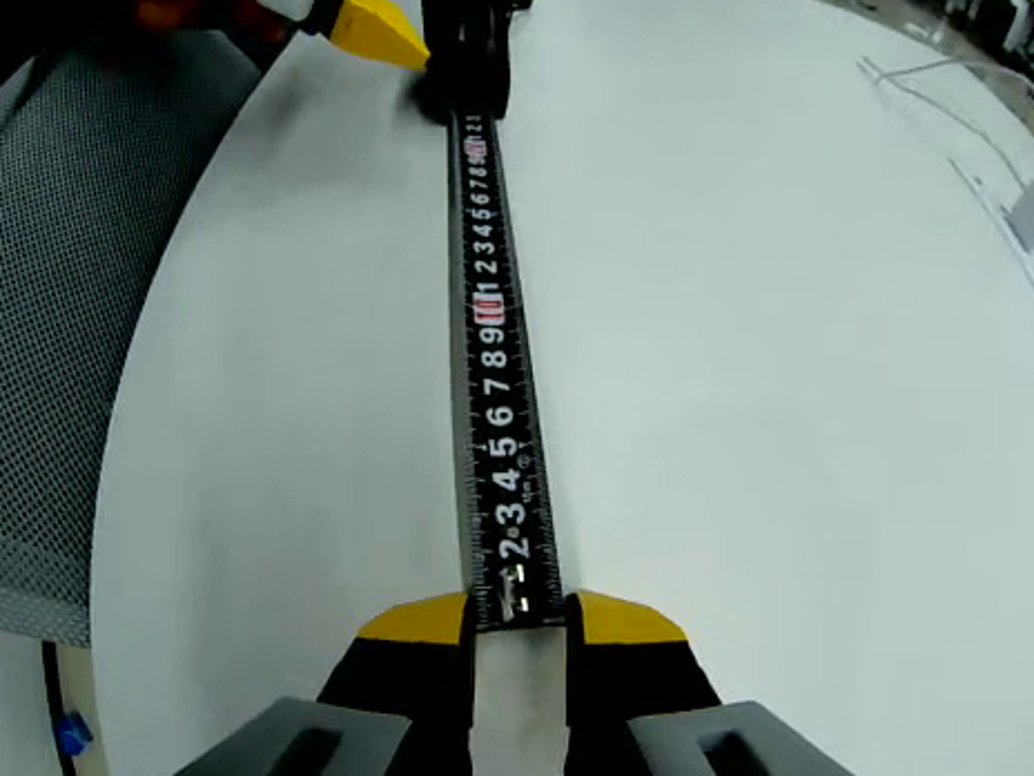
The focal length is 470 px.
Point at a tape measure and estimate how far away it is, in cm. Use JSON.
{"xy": [513, 578], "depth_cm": 10.7}
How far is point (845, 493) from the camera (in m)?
0.13
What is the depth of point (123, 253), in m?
0.20
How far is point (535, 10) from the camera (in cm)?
32.3
